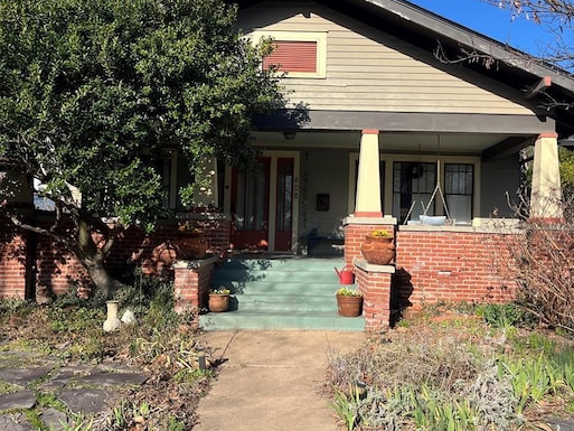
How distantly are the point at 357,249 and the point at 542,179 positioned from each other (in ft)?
11.4

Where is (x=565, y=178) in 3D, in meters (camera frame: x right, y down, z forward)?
(10.38, -1.38, 18.20)

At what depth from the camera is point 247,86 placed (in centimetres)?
724

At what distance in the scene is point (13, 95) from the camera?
6.07 m

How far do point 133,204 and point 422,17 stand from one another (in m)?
5.77

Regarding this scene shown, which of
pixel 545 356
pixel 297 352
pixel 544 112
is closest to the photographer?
pixel 545 356

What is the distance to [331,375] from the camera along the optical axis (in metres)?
5.02

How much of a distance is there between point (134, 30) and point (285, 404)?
194 inches

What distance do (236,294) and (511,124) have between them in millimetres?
5736

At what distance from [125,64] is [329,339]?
4534mm

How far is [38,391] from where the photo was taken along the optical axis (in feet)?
15.2

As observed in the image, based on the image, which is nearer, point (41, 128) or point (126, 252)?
point (41, 128)

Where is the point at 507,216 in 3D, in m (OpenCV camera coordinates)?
(5.16, 0.02, 11.48)

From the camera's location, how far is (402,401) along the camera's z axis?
3.92 m

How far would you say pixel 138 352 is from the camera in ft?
18.7

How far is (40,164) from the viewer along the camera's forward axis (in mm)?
6402

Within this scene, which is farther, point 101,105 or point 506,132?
point 506,132

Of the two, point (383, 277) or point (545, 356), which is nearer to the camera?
point (545, 356)

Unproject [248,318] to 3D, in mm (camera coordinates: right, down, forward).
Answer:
(-557, 1510, 7303)

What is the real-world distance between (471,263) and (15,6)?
24.9 ft

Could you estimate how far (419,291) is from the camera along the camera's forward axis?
8.38 metres

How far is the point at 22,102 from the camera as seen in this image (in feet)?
19.2

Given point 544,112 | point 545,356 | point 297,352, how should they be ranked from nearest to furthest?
point 545,356
point 297,352
point 544,112
